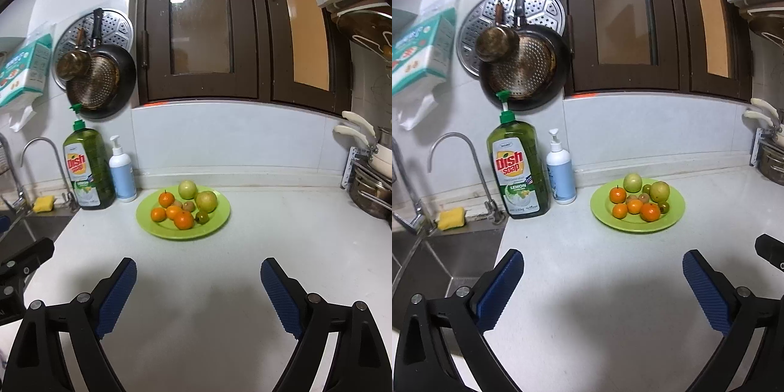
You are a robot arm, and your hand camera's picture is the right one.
**Set the gripper width for the white-blue pump bottle @ (x=560, y=174): how wide is it (inches)? Use a full sentence.**
The width across the white-blue pump bottle @ (x=560, y=174) works out to 2.3 in.

